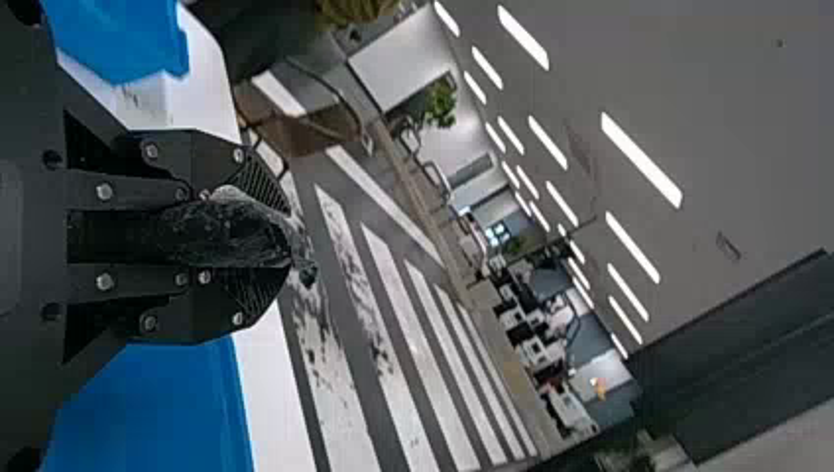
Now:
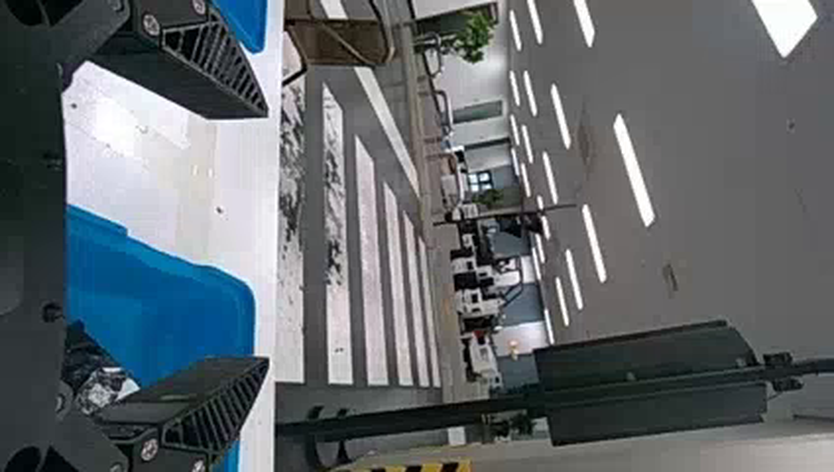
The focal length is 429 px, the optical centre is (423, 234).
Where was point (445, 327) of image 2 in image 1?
[518, 389]
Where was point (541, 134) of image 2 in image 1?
[537, 168]
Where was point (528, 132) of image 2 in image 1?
[524, 171]
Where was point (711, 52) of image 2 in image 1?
[663, 19]
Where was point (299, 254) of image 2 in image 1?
[340, 352]
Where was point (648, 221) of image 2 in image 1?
[676, 201]
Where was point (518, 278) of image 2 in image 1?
[571, 313]
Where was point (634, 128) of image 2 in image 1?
[622, 118]
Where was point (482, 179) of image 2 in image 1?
[499, 232]
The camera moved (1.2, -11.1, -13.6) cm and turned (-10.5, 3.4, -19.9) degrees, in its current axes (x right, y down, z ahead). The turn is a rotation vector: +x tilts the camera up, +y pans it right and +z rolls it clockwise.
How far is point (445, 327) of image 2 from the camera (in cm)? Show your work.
Match in image 1: (518, 389)
Lens distortion: small
With the camera's turn undone = (518, 389) rotated by (10.5, -3.4, 19.9) degrees = (446, 322)
Parallax in y = 322 − 327 = -5 px, too small to triangulate
Estimated depth ≈ 733.8 cm
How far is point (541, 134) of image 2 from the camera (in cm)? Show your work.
Match in image 1: (537, 168)
Lens distortion: small
With the camera's turn undone = (537, 168) rotated by (10.5, -3.4, 19.9) degrees = (544, 128)
Parallax in y = 128 − 134 = -6 px, too small to triangulate
Estimated depth ≈ 678.3 cm
